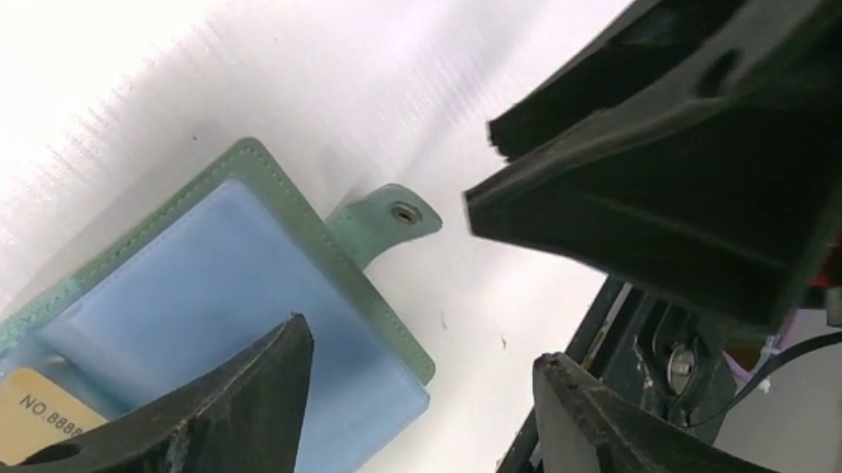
Would moving the gold card located at (28, 414) left or right bring it to the horizontal centre of the image?

right

Does the distance from the fingertips to the card holder located at (237, 255), in a straight line, come to at most 8 cm? (Y/N)

Y

Image question: is the gold card located at (28, 414) up or down from the card holder located at (237, 255)?

down

